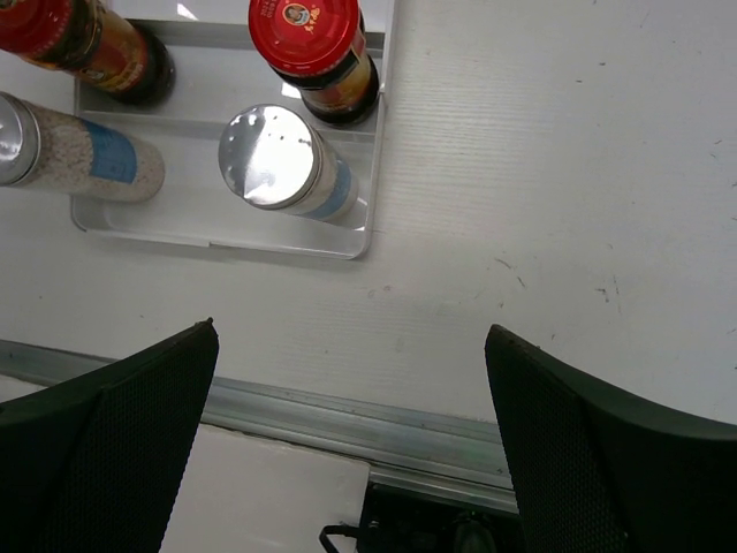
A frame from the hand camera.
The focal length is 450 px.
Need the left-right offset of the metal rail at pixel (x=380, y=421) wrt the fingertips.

Right 17 mm

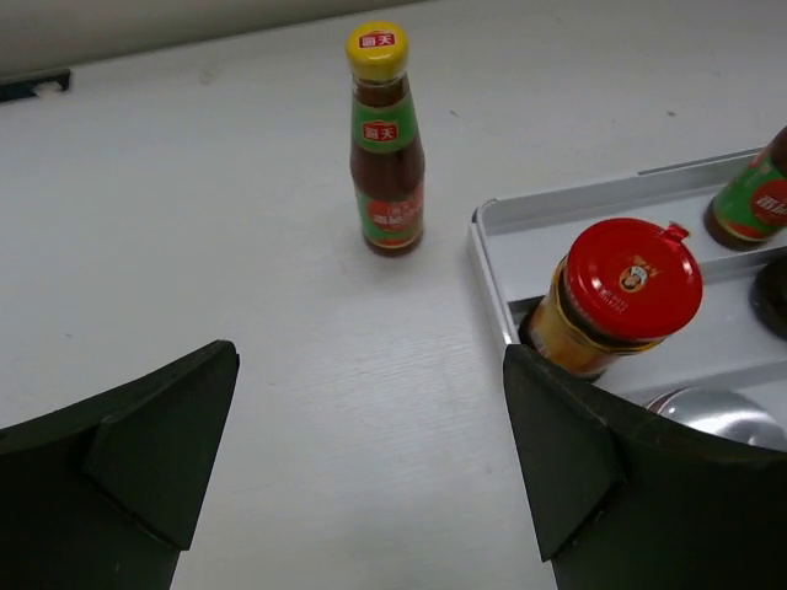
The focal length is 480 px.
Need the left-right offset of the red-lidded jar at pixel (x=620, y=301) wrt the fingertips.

Right 118 mm

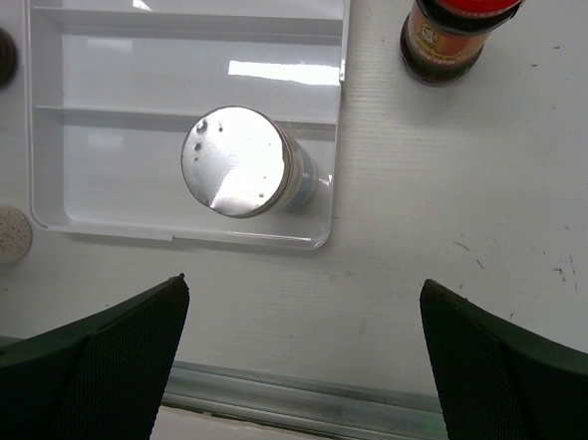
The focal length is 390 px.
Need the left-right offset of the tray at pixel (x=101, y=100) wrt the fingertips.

Left 199 mm

